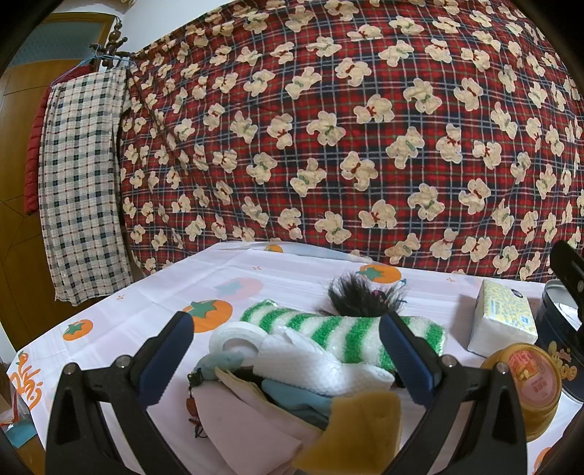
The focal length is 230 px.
how far away is pixel <205, 113> from the camera in this shot
Roughly 0.47 meters
What's the distance to pixel <318, 212> from the camera position?
Roughly 0.46 meters
which one closer to camera, pixel <435, 262> or pixel <181, 173>?
Pixel <435, 262>
Need depth of pixel <218, 395> from the camera.
Roughly 0.14 meters
nearer the camera? pixel <169, 139> or pixel <304, 206>
Pixel <304, 206>
